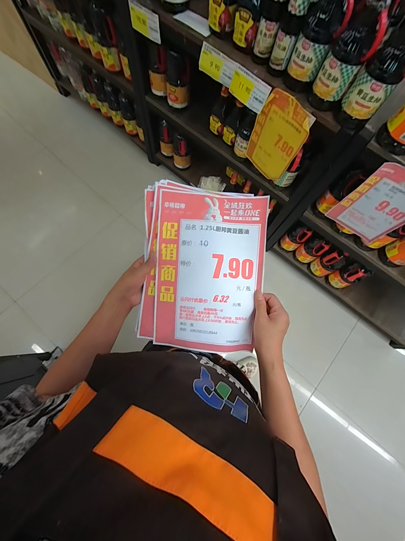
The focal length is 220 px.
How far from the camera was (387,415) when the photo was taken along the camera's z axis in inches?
54.30

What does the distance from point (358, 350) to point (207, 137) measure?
1.78 meters

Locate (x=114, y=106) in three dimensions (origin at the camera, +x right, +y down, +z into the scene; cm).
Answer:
(-56.5, -105.3, 140.4)

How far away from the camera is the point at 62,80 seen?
1.61m

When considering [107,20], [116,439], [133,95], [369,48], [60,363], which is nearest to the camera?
[116,439]

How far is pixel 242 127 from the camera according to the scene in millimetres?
931

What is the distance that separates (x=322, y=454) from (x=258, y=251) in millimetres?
1953

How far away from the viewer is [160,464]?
0.19 meters

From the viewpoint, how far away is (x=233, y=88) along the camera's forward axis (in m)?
0.77

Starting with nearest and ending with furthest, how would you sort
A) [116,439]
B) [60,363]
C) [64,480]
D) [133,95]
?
1. [64,480]
2. [116,439]
3. [60,363]
4. [133,95]

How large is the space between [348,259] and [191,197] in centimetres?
100.9

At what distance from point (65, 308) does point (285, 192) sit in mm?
1549

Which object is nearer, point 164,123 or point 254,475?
point 254,475

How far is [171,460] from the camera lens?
192 mm

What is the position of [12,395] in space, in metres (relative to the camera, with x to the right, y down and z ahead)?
(-0.233, 0.153, 0.267)

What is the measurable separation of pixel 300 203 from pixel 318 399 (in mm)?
1575

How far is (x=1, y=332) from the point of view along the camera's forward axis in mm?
1249

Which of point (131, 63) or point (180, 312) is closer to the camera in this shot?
point (180, 312)

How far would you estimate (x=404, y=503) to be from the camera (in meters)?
1.15

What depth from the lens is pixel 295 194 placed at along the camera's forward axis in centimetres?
97.6

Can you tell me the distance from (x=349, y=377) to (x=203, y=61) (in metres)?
2.06

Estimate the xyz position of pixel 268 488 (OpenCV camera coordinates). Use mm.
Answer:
(58, 194, 194)

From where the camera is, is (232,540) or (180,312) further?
(180,312)
